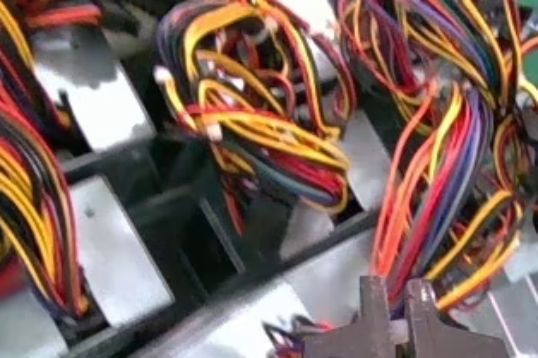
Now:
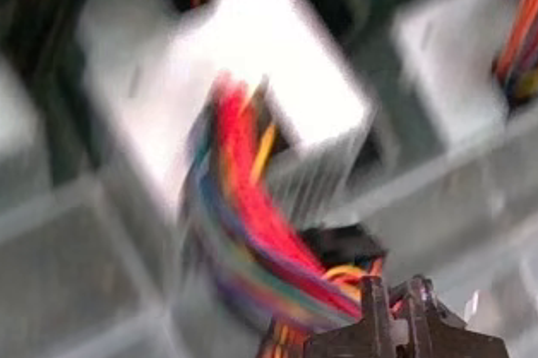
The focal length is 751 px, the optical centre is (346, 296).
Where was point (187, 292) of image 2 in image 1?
out of view
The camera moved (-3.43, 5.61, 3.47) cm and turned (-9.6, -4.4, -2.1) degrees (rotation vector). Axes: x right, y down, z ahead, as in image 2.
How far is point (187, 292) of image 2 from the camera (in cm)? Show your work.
Same point in image 1: out of view, so can't triangulate
Depth by eye: about 42.2 cm
